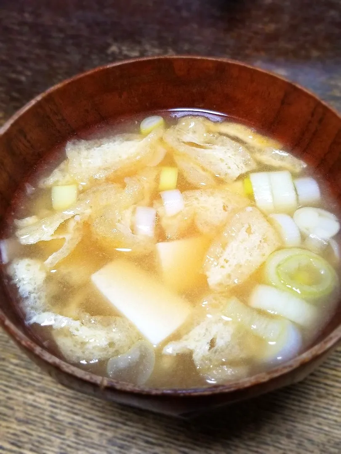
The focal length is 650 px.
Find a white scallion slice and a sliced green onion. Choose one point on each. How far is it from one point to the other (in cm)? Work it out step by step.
White scallion slice: pixel (300, 273), depth ≈ 18.7 cm
Sliced green onion: pixel (283, 305), depth ≈ 18.1 cm
Difference across the image ≈ 1.0 cm
Depth difference = 18.7 - 18.1 = 0.6 cm
Distance = √(difference across the image² + depth difference²) = √(1.0² + 0.6²) = 1.2 cm
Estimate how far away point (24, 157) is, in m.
0.207
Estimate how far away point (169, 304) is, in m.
0.184
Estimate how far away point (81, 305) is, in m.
0.186
